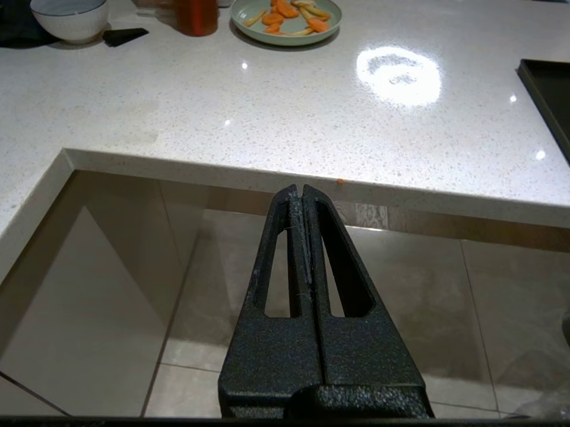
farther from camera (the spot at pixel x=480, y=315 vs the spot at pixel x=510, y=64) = spot at pixel x=480, y=315
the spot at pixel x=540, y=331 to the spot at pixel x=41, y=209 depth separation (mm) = 871
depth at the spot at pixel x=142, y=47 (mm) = 633
